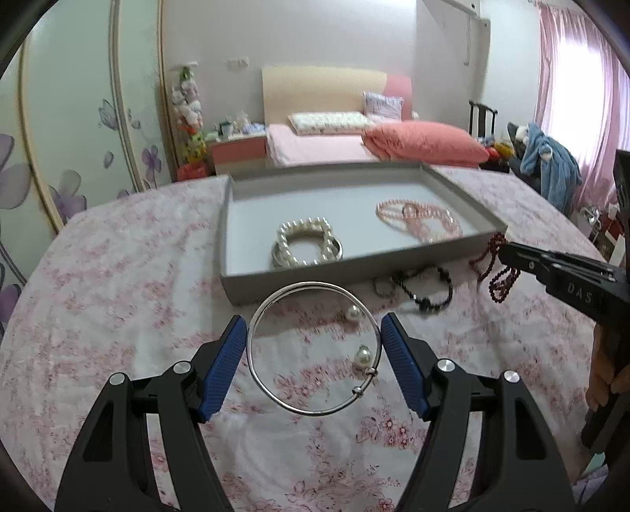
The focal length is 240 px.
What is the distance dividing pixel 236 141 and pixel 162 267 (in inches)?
71.30

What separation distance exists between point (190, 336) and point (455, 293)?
239 mm

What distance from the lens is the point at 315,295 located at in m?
0.205

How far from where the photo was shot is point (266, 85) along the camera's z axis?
1.698 m

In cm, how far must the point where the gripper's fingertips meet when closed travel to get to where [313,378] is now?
5.1

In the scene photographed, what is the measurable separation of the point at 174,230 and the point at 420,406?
1.032ft

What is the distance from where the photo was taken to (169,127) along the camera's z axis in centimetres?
164.9

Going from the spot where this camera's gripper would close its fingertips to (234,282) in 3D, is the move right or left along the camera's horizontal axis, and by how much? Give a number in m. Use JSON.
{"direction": "left", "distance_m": 0.060}

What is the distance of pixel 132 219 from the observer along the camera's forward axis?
304 mm

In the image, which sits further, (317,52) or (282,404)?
(317,52)

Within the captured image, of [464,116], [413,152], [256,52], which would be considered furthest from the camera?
[464,116]

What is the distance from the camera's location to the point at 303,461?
10.5cm

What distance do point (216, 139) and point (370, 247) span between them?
6.310 ft

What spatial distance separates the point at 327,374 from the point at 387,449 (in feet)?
0.221

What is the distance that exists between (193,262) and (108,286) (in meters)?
0.115

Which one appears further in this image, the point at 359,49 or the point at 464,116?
the point at 464,116

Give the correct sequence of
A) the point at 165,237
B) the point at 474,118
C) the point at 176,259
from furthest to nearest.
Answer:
1. the point at 474,118
2. the point at 165,237
3. the point at 176,259

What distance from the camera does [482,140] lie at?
186.5 centimetres

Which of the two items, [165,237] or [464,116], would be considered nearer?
[165,237]

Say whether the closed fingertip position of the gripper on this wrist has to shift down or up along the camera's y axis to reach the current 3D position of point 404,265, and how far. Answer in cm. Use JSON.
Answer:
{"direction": "up", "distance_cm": 2.6}

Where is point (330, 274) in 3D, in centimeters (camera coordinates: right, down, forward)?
(1.3, 1.5, 19.5)

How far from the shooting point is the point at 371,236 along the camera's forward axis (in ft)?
0.876

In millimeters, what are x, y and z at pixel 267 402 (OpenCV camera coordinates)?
(-30, 94, 134)

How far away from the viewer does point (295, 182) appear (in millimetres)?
347

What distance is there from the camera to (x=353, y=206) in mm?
314

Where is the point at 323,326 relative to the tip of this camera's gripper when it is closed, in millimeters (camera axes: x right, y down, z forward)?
(8, 19, 51)

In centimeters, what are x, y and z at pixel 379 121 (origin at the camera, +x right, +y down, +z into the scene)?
(56.4, -116.3, 182.5)
